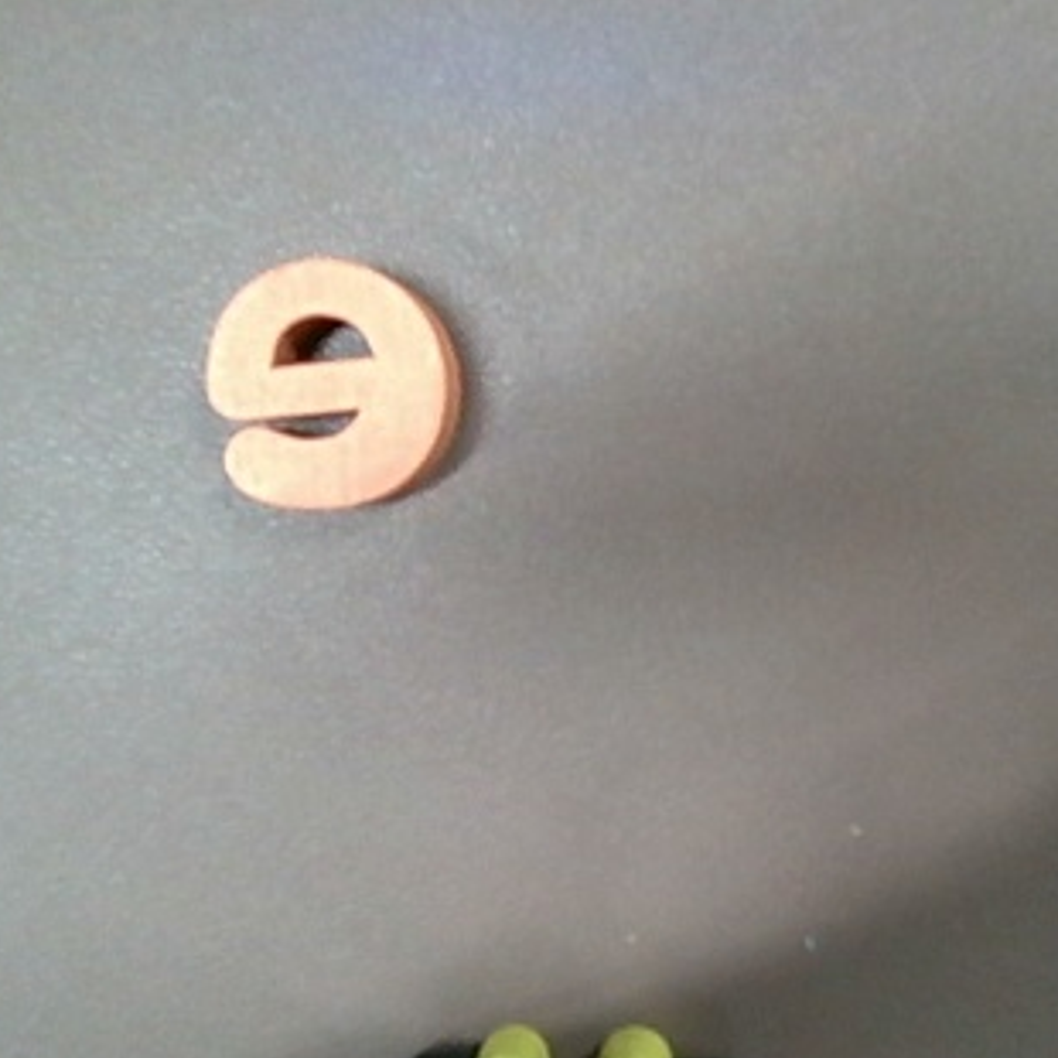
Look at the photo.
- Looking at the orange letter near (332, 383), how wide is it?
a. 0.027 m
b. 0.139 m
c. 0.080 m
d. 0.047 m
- a
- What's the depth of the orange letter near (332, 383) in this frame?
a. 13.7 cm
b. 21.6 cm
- a
